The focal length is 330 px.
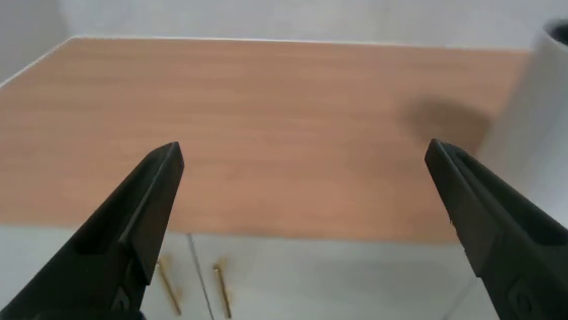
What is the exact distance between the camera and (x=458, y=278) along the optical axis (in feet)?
1.48

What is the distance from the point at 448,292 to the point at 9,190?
636 mm

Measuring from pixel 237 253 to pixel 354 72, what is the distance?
17.85 inches

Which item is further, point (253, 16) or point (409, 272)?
point (253, 16)

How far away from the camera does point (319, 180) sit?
449mm

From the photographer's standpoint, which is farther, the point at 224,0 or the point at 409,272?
the point at 224,0

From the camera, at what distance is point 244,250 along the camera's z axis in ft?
1.33

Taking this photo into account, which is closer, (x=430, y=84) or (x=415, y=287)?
(x=415, y=287)

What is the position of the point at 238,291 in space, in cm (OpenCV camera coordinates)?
(-6.8, 20.1, 49.9)

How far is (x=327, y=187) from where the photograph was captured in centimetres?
44.1

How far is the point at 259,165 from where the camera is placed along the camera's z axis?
1.548 feet

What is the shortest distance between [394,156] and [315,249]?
0.627ft

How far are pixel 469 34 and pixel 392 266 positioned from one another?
664mm

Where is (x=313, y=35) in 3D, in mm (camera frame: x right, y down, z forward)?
(73, -309, 822)

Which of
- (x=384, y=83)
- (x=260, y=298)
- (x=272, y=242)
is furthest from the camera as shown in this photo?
(x=384, y=83)

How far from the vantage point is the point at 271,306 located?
0.54 metres

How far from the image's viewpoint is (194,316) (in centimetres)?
58.2

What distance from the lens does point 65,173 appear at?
0.46 metres

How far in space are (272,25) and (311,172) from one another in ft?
1.63

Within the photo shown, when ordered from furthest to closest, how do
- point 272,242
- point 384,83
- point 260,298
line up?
1. point 384,83
2. point 260,298
3. point 272,242

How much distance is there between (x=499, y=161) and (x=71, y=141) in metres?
0.60

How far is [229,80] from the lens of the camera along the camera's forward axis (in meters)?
0.66

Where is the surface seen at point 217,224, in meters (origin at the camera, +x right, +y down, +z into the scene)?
(-0.079, 0.077, 0.393)
